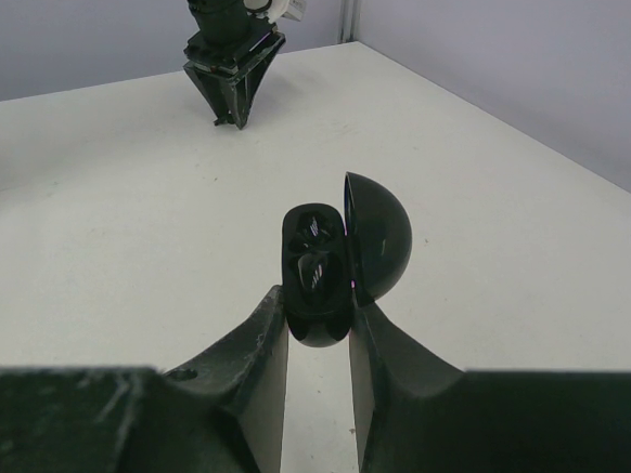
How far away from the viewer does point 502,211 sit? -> I'd estimate 18.2 in.
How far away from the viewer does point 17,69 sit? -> I'd estimate 24.5 in.
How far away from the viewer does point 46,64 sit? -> I'd estimate 25.1 in.
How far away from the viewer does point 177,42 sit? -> I'd estimate 28.3 in.
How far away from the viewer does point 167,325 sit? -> I'd estimate 12.9 in.
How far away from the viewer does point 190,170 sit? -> I'd estimate 18.8 in.
